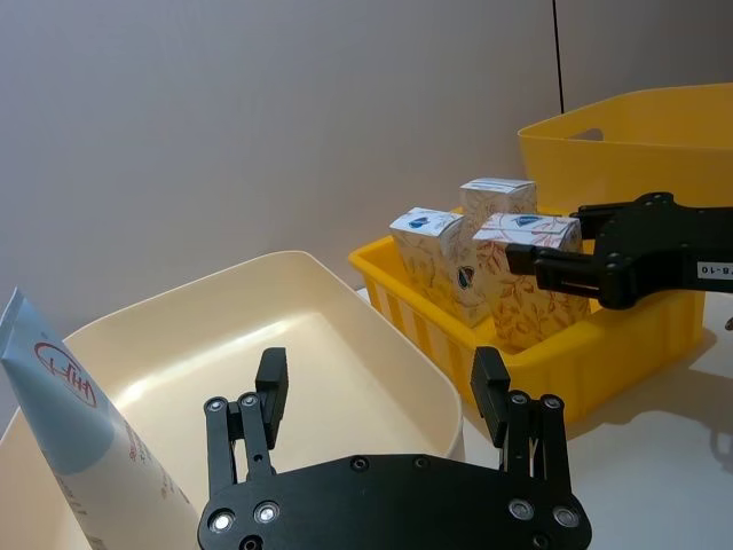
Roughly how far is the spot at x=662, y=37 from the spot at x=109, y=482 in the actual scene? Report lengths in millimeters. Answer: About 771 millimetres
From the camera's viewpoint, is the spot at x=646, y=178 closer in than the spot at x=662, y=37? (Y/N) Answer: Y
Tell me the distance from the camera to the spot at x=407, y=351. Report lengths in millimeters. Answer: About 266 millimetres
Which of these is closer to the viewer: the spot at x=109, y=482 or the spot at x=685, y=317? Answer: The spot at x=109, y=482
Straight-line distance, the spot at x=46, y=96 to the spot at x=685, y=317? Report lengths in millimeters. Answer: About 506 millimetres
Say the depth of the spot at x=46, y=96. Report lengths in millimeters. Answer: About 365 millimetres
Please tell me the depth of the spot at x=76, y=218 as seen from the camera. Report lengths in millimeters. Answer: About 400 millimetres
